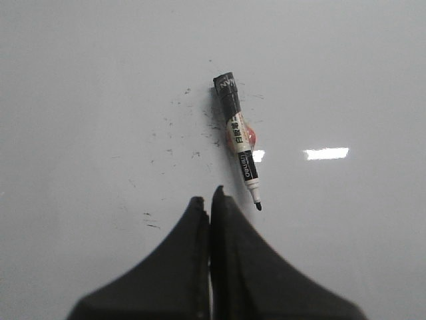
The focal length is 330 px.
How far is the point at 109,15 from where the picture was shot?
36.1 centimetres

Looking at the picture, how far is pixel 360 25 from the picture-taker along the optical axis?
355 millimetres

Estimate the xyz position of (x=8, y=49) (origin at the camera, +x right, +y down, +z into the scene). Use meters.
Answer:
(-0.226, -0.105, 0.362)

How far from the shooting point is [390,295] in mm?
331

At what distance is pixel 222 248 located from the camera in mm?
95

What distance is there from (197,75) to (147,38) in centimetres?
6.9

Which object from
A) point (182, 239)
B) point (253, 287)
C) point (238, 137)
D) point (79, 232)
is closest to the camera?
point (253, 287)

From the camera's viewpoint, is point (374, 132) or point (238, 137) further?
point (374, 132)

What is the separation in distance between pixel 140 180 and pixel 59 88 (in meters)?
0.134

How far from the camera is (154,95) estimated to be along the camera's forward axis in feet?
1.157

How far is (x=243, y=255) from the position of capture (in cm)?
7.8

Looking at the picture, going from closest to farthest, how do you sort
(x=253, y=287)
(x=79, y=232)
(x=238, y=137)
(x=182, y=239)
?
1. (x=253, y=287)
2. (x=182, y=239)
3. (x=238, y=137)
4. (x=79, y=232)

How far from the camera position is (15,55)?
0.361m

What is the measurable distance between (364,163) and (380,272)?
0.110 meters

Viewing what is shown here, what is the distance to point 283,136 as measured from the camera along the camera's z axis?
0.347 m

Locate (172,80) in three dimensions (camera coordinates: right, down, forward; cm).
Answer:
(-4.4, -6.9, 35.3)

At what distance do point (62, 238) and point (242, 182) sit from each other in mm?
197

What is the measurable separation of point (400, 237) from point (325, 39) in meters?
0.220

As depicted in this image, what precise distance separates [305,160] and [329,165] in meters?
0.025

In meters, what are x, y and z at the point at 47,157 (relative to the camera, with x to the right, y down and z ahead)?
(-0.177, 0.013, 0.352)

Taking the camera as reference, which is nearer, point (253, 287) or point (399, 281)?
point (253, 287)

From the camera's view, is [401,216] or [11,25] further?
[11,25]

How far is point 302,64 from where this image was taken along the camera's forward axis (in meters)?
0.353
